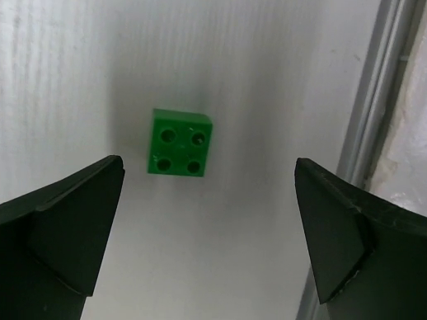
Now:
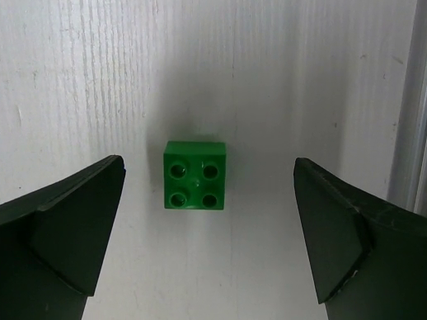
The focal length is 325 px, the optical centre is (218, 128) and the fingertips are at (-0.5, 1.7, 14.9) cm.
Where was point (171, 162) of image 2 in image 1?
[162, 127]
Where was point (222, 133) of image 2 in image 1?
[206, 105]
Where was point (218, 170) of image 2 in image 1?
[205, 138]
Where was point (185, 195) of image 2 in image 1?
[171, 159]
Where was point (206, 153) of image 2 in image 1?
[195, 122]
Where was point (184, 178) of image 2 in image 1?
[172, 143]
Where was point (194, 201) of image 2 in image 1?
[180, 166]
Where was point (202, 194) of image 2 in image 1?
[187, 160]
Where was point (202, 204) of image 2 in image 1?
[186, 170]
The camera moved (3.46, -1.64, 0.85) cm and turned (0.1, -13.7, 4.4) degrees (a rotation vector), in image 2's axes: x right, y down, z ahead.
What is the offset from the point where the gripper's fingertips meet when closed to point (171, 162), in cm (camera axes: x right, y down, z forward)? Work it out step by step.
Same point in image 1: (162, 127)
Lens distortion: small
Corrected for the turn = (162, 127) rotated by (-0.1, 13.7, -4.4) degrees = (240, 129)
Shift in x = 240 − 171 = 69 px
Pixels from centre = 240 − 218 = 22 px
Depth = (focal length × move right − pixels from centre × move ahead) / shift = (325 × 3.46 − 22 × 0.85) / 69 = (1124.5 − 18.7) / 69 = 1105.8 / 69 = 16.0 cm
Right of the camera = (x − centre x) × depth / focal length = (171 − 218) × 16.0 / 325 = -2.3 cm
Down from the camera = (y − centre y) × depth / focal length = (162 − 128) × 16.0 / 325 = 1.7 cm
Offset = (right, down, depth) − fingertips = (-2.3, 1.7, 16.0) − (-0.5, 1.7, 14.9) = (-1.8, 0.0, 1.1) cm
Would closing now pinch that exact spot? maybe
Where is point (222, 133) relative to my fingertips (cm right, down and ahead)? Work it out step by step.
Same point in image 1: (206, 105)
Lens distortion: small
Corrected for the turn = (206, 105) rotated by (-0.1, 13.7, -4.4) degrees = (283, 103)
Shift in x = 283 − 222 = 61 px
Pixels from centre = 283 − 218 = 65 px
Depth = (focal length × move right − pixels from centre × move ahead) / shift = (325 × 3.46 − 65 × 0.85) / 61 = (1124.5 − 55.25) / 61 = 1069.25 / 61 = 17.5 cm
Right of the camera = (x − centre x) × depth / focal length = (222 − 218) × 17.5 / 325 = 0.2 cm
Down from the camera = (y − centre y) × depth / focal length = (133 − 128) × 17.5 / 325 = 0.3 cm
Offset = (right, down, depth) − fingertips = (0.2, 0.3, 17.5) − (-0.5, 1.7, 14.9) = (0.7, -1.4, 2.6) cm
Would closing now pinch that exact spot? no
